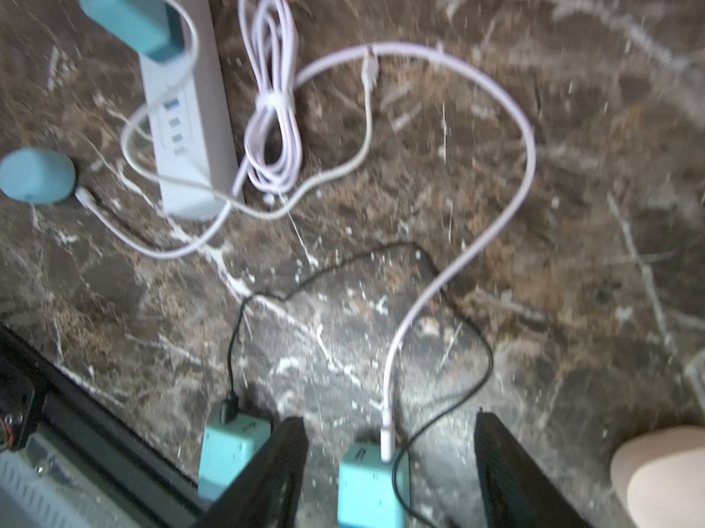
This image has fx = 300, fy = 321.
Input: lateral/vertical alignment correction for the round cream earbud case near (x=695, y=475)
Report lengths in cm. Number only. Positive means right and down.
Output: (14.0, 5.4)
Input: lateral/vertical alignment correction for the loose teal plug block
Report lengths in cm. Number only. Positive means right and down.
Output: (-1.2, 9.9)
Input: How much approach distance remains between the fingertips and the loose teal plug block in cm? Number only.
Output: 3.8
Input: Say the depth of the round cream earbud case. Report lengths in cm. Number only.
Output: 13.5
